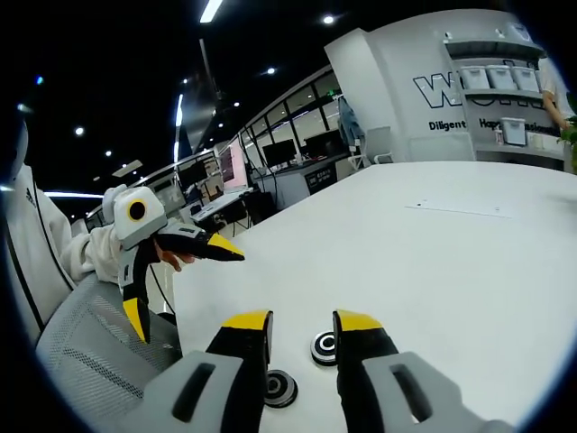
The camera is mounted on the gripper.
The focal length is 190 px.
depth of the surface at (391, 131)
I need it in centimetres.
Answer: Roughly 196.0 cm.
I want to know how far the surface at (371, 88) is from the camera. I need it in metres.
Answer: 1.875 m from the camera.
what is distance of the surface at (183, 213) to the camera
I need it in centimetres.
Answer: Roughly 357.4 cm from the viewpoint.
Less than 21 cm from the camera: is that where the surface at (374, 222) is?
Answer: No.
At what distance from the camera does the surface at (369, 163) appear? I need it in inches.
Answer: The camera is 92.5 in from the surface at (369, 163).
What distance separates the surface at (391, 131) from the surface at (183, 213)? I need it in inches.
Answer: approx 159.8 in
